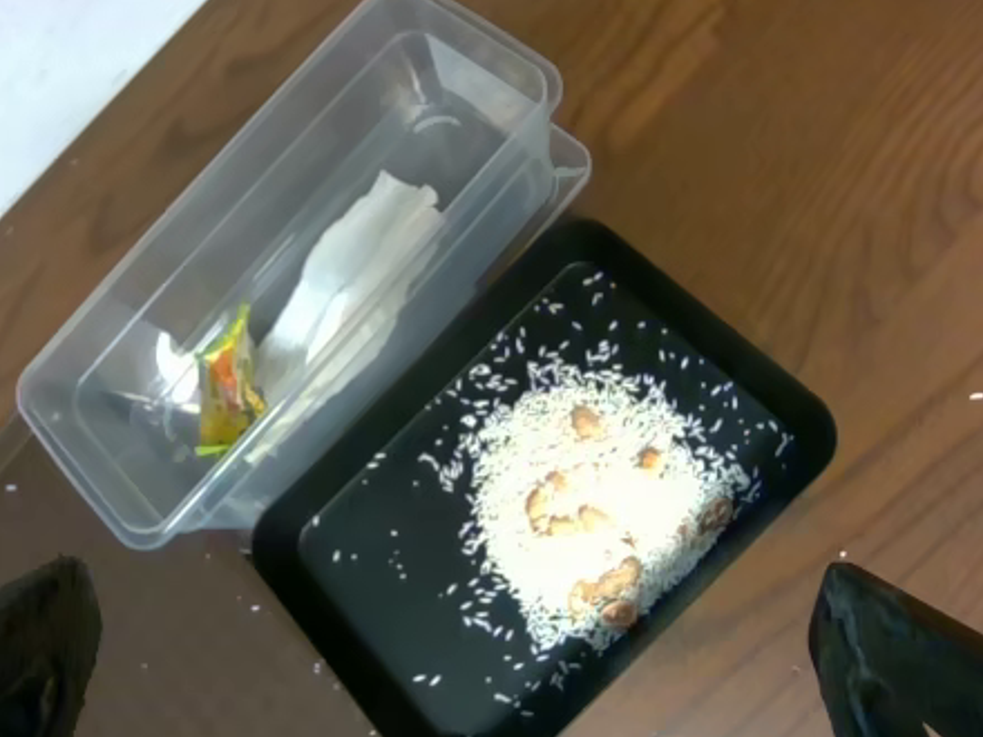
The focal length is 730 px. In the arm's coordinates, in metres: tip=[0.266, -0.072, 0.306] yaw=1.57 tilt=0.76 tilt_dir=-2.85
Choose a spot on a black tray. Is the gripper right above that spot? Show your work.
Black tray: at (369, 508)
Spot straight below the gripper: (603, 593)
Error right in the image ≈ -0.133 m
Error up in the image ≈ 0.047 m
Image right, in the arm's axes = (cos(yaw), sin(yaw)) = (cos(1.57), sin(1.57)) = (0.001, 1.000)
Image up, in the arm's axes = (-sin(yaw), cos(yaw)) = (-1.000, 0.001)
Move = error right × image right + error up × image up = -0.133 × (0.001, 1.000) + 0.047 × (-1.000, 0.001) = (-0.047, -0.133) m
Target = tip + move = (0.266, -0.072) + (-0.047, -0.133) = (0.219, -0.205) m
Length of the move = √((-0.047)² + (-0.133)²) = 0.141 m
Lined up (within 0.02 m)? 0.141 ≥ 0.02, so no
